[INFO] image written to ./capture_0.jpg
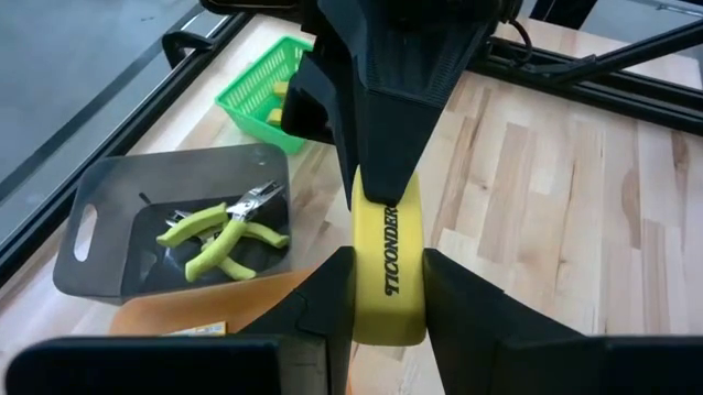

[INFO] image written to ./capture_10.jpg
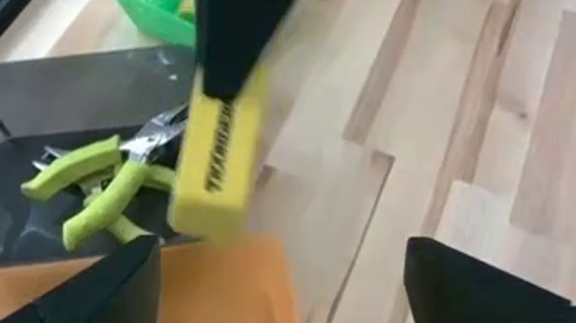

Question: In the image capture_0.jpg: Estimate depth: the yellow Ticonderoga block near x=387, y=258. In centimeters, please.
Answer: About 9.7 cm.

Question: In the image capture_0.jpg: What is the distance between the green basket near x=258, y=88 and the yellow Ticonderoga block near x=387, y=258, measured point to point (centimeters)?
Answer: About 43.1 cm.

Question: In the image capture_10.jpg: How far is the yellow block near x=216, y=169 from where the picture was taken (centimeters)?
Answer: About 16.1 cm.

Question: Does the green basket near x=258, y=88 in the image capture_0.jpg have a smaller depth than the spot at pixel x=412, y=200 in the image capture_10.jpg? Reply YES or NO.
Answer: NO.

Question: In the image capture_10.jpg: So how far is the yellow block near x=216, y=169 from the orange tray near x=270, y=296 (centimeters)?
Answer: About 21.1 cm.

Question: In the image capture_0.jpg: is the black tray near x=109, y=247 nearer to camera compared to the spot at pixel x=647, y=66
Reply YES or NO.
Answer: YES.

